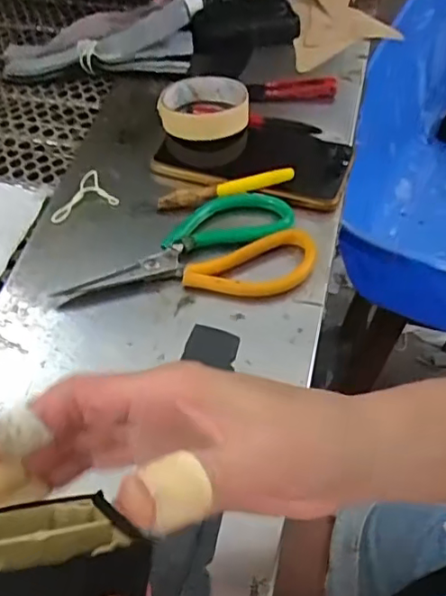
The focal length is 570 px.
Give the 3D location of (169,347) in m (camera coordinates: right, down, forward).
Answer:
(-0.037, 0.035, 0.391)

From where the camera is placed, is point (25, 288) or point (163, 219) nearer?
point (25, 288)

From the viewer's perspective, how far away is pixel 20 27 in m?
0.715

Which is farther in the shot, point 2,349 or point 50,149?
point 50,149

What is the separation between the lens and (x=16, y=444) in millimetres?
199

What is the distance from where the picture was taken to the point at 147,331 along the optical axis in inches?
15.76

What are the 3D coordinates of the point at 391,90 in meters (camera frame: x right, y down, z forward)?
(0.243, -0.291, 0.914)

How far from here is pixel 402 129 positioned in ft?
3.140

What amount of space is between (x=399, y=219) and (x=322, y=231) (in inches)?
17.13

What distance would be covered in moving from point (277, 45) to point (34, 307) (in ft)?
1.322

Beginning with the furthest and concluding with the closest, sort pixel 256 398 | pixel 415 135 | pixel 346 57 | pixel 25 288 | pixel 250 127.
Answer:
pixel 415 135 > pixel 346 57 > pixel 250 127 > pixel 25 288 > pixel 256 398

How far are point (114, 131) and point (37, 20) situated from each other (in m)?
0.254

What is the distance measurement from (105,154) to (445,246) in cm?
48.8

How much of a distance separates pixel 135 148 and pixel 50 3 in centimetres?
29.8

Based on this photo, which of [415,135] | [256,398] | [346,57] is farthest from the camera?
[415,135]

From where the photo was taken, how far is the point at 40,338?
399 mm

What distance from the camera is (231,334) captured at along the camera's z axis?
0.402 metres

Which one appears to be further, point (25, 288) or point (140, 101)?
point (140, 101)

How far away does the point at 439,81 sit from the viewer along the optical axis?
967 mm

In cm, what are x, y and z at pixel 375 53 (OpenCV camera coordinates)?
(19.8, -31.0, 83.3)

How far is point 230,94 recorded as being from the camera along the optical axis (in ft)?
1.877

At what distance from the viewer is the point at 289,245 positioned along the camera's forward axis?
0.457 meters

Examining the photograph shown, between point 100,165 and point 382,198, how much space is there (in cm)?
50.8
